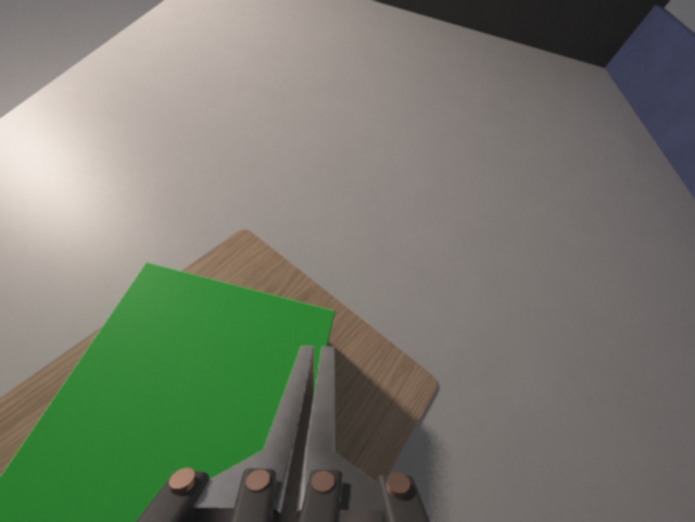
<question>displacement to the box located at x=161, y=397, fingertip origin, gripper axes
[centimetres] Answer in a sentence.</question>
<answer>The three-part move needed to put the fingertips on the box is 8.8cm left, 4.0cm down and 3.8cm forward.</answer>
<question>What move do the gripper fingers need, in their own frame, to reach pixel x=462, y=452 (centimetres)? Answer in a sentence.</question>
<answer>From the current fingertip position, pixel x=462, y=452 is reached by moving 9.5cm right, 12.1cm down and 8.3cm forward.</answer>
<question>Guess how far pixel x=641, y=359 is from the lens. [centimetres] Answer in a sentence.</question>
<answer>From where the picture was taken, pixel x=641, y=359 is about 31.2cm away.</answer>
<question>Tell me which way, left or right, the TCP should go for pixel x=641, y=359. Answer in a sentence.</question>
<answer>Relative to the gripper, pixel x=641, y=359 is on the right.</answer>
